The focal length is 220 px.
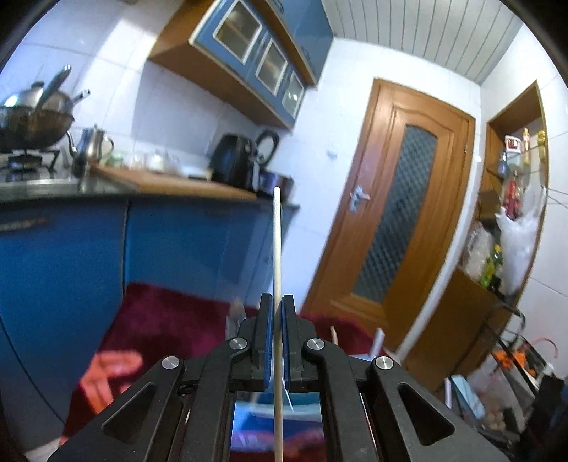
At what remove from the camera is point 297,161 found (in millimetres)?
1510

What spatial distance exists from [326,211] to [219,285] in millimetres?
898

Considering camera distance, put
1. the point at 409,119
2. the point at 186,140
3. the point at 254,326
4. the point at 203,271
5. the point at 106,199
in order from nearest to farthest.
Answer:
the point at 254,326 → the point at 106,199 → the point at 203,271 → the point at 186,140 → the point at 409,119

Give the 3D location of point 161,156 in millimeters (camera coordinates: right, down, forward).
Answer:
(-476, -351, 748)

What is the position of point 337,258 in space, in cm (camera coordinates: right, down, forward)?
(40.4, 10.6, 147.0)

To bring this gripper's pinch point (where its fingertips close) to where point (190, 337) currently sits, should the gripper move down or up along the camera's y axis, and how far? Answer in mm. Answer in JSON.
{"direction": "down", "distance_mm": 128}

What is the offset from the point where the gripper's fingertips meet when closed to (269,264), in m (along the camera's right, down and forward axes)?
(-0.066, 0.114, 1.361)

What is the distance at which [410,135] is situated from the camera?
1.179 metres

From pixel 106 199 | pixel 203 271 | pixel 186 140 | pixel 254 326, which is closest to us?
pixel 254 326

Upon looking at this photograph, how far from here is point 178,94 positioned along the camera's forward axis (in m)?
0.831

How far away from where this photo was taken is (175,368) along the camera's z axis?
6.0 centimetres

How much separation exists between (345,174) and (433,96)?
994mm

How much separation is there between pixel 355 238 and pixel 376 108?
0.960 metres

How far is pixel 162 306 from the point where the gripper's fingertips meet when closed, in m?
0.349

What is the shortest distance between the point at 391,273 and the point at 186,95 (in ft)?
5.461

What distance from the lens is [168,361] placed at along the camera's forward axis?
0.207 ft

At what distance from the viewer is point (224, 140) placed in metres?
1.052

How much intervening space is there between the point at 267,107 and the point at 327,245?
973mm

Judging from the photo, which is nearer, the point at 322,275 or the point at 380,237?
the point at 380,237

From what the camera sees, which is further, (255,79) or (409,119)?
(409,119)

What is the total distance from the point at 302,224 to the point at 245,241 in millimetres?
627

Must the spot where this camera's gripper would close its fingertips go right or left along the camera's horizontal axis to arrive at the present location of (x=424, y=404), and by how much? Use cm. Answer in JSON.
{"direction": "right", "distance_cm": 4.6}

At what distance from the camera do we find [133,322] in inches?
11.81

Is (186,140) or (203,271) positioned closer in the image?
(203,271)

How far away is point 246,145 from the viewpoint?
104.9cm

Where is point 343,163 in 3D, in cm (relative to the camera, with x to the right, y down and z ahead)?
(44.6, -54.6, 139.4)

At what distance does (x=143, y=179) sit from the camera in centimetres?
48.3
